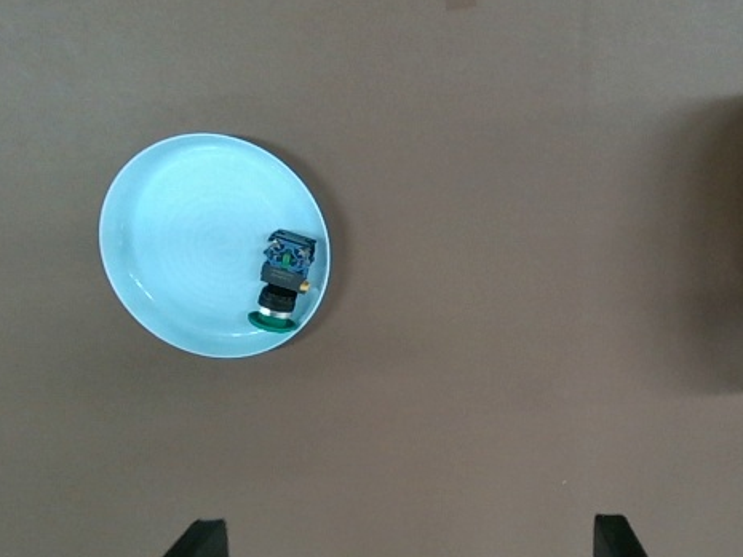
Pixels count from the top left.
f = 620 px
In the wrist camera's image, what's the vertical gap between the blue plate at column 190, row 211 and the gripper's pointing direction? Report lengths in millimetres. Roughly is fine. 100 mm up.
Along the approach vector, what's the offset from the TCP to the blue plate? Report lengths in millimetres. Roughly is fine. 348 mm.
Should you shift left or right to be lined up with the blue plate? Left.
